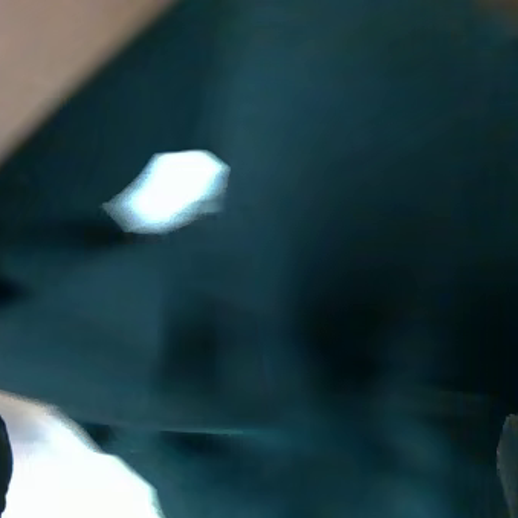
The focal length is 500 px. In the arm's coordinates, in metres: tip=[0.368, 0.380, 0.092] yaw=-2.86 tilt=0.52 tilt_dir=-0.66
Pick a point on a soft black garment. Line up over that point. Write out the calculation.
Soft black garment: pixel (474, 237)
Spot straight below the gripper: (335, 360)
Gap right in the picture ~ 0.048 m
Gap up in the picture ~ 0.047 m
Picture right, in the arm's axes = (cos(yaw), sin(yaw)) = (cos(-2.86), sin(-2.86)) = (-0.961, -0.278)
Picture up, in the arm's axes = (-sin(yaw), cos(yaw)) = (0.278, -0.961)
Move = gap right * picture right + gap up * picture up = 0.048 * (-0.961, -0.278) + 0.047 * (0.278, -0.961) = (-0.033, -0.059) m
Target = tip + move = (0.368, 0.380) + (-0.033, -0.059) = (0.335, 0.321) m
Distance to move = sqrt((-0.033)**2 + (-0.059)**2) = 0.068 m
Lined up before moving (within 0.02 m)? 0.068 >= 0.02, so no
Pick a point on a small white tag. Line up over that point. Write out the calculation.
Small white tag: pixel (174, 191)
Spot straight below the gripper: (335, 360)
Gap right in the picture ~ -0.070 m
Gap up in the picture ~ 0.068 m
Picture right, in the arm's axes = (cos(yaw), sin(yaw)) = (cos(-2.86), sin(-2.86)) = (-0.961, -0.278)
Picture up, in the arm's axes = (-sin(yaw), cos(yaw)) = (0.278, -0.961)
Move = gap right * picture right + gap up * picture up = -0.070 * (-0.961, -0.278) + 0.068 * (0.278, -0.961) = (0.086, -0.046) m
Target = tip + move = (0.368, 0.380) + (0.086, -0.046) = (0.454, 0.334) m
Distance to move = sqrt(0.086**2 + (-0.046)**2) = 0.098 m
Lined up before moving (within 0.02 m)? 0.098 >= 0.02, so no
